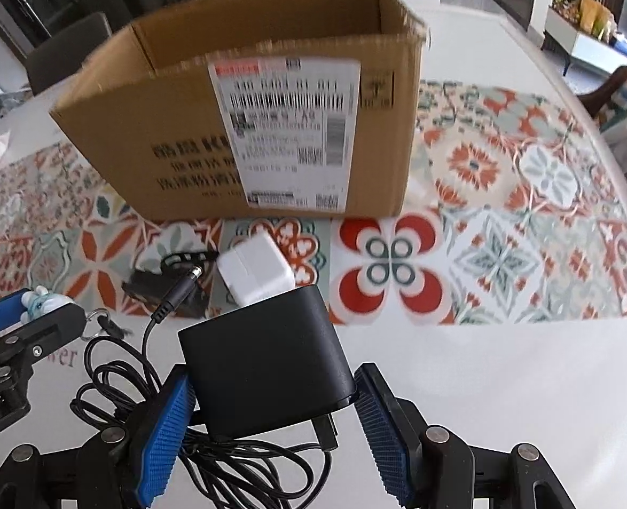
**Tell me if point 485,157 is nearer to the camera than 40 centimetres.**
Yes.

**Need depth of point 329,21 from the camera.**
23.5 centimetres.

**What's the camera's distance to point 318,17?**
23.1 centimetres.

**Point 519,257 is how far from the camera?**
23.5 centimetres.

**Depth check: which is nearer the camera, point 273,387 or point 155,203?**
Point 273,387.

**How much distance separates the camera from point 377,327?**
22.5 centimetres.

**I want to know how far point 377,327 is from point 155,203.**
20.6 centimetres.

**How much distance lies between point 329,21 and point 519,257, point to point?**
25.3 centimetres.

